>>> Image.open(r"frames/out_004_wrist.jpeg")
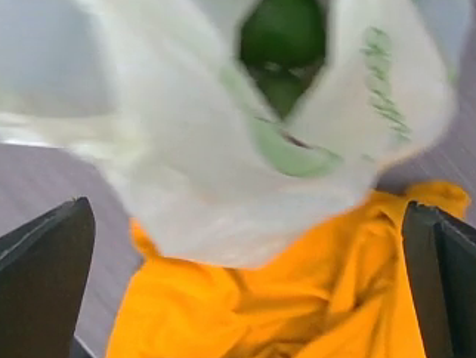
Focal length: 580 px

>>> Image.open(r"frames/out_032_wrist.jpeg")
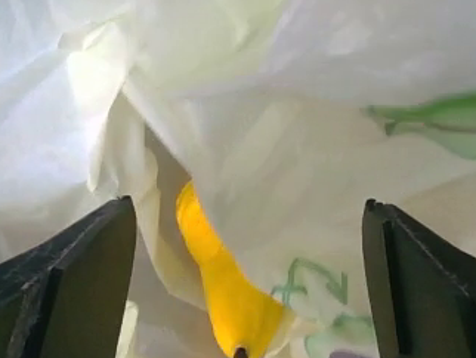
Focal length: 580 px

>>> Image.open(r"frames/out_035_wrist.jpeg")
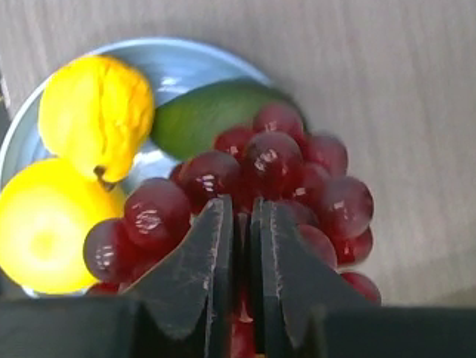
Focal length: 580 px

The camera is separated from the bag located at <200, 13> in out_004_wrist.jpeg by 166 millimetres.
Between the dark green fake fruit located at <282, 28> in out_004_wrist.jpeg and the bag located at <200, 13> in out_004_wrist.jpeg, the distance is 208 millimetres.
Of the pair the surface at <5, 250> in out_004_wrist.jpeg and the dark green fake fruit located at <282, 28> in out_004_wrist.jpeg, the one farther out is the dark green fake fruit located at <282, 28> in out_004_wrist.jpeg.
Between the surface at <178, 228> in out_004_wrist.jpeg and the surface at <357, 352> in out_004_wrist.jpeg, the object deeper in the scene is the surface at <357, 352> in out_004_wrist.jpeg.
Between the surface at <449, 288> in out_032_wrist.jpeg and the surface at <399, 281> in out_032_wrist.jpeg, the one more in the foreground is the surface at <449, 288> in out_032_wrist.jpeg.
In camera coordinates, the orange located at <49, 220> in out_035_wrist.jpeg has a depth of 310 millimetres.
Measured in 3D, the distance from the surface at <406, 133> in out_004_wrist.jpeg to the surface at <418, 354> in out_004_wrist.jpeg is 214 millimetres.
